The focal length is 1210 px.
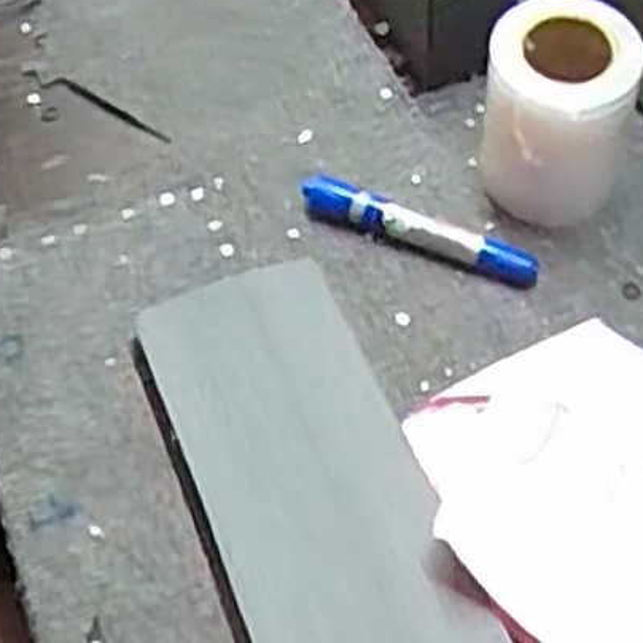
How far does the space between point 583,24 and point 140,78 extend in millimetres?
275

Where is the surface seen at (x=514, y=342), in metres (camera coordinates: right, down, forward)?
(0.100, 0.011, 0.625)

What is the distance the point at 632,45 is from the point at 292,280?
209mm

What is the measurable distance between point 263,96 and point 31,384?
0.214 meters

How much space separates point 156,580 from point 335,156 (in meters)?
0.259

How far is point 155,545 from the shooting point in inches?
22.99

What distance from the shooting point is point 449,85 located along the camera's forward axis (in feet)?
2.305

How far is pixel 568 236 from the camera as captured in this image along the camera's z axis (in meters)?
0.655

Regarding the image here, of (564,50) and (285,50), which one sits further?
(285,50)

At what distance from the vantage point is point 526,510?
575 millimetres

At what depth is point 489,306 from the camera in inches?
25.04

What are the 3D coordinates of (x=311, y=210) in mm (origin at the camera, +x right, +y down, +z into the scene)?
(-6, -61, 663)

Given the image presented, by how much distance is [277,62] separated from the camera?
28.34 inches

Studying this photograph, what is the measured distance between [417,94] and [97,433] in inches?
10.47

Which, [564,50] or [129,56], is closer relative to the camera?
[564,50]

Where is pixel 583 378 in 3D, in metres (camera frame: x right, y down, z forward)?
(0.130, 0.028, 0.599)

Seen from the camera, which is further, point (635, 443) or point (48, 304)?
point (48, 304)

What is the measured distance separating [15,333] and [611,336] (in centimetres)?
30.7

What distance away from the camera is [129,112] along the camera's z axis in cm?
72.1

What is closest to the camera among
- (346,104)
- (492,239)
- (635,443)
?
(635,443)

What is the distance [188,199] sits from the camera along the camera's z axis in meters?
0.683

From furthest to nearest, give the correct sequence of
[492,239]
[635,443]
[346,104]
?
[346,104] → [492,239] → [635,443]

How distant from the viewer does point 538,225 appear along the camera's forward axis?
0.662 m
